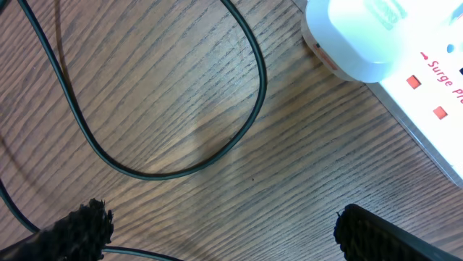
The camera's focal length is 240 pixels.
Range to the white adapter? Reply in plain English. -> About 0.094 metres.
I'm aiming for the white adapter: left or right from here? Reply in plain English. -> Right, judging by the image.
Measure how far the white adapter sits above or below the gripper's centerline in the wrist view. Reply in plain English. -> Roughly 0.064 metres up.
